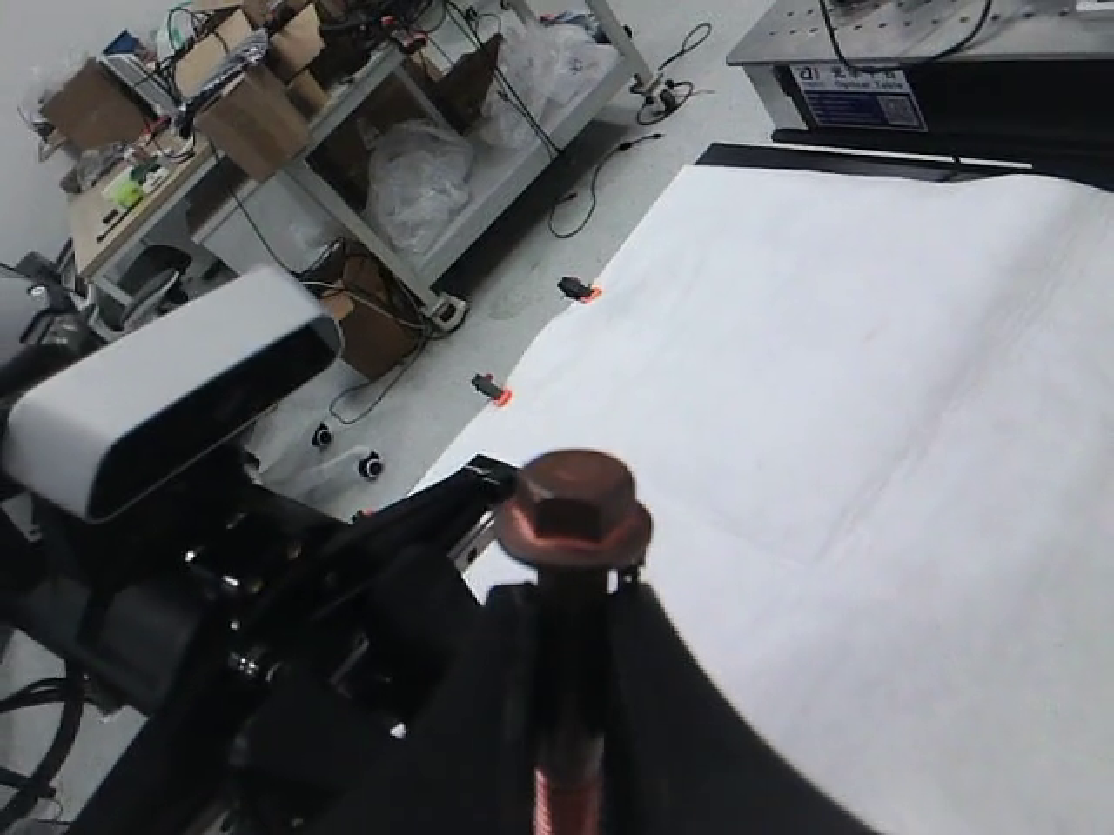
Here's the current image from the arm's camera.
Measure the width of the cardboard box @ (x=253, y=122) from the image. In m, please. 0.22
